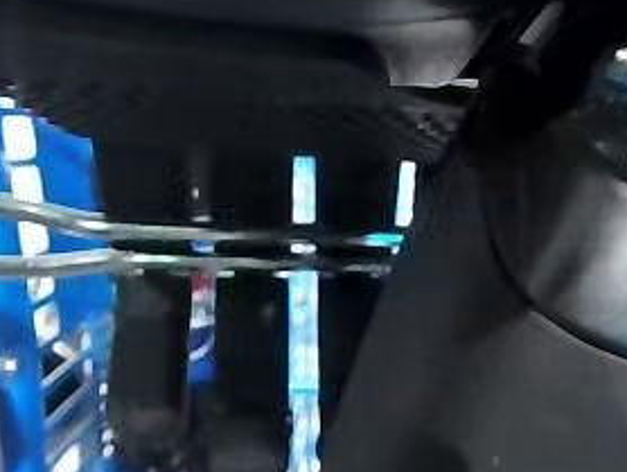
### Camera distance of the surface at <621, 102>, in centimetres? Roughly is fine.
7 centimetres

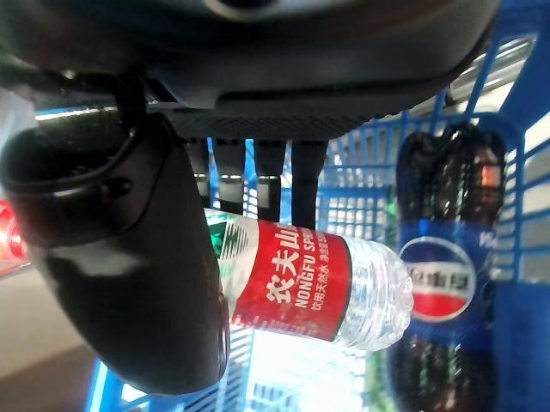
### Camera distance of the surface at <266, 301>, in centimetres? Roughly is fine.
7 centimetres

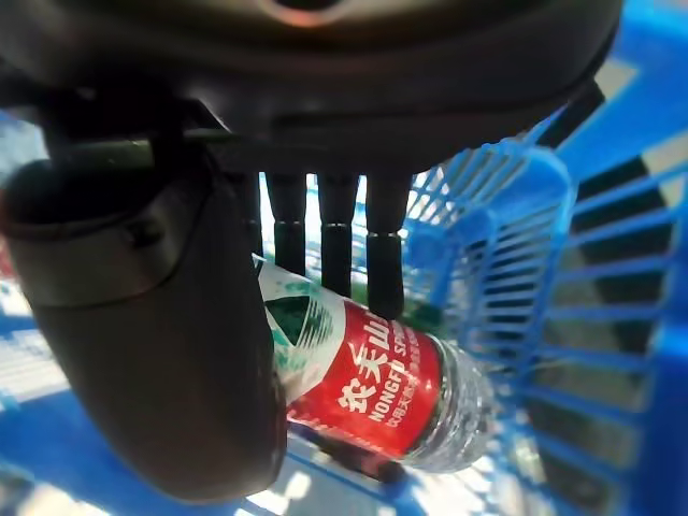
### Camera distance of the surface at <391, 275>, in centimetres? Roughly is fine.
9 centimetres

